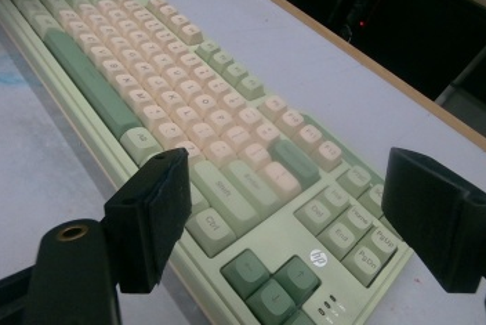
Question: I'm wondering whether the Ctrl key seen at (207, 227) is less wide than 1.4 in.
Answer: yes

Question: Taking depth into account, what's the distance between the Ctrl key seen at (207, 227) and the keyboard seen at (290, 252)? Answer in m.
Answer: 0.047 m

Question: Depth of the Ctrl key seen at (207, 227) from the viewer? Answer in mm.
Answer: 154 mm

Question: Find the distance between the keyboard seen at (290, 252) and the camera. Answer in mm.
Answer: 165 mm

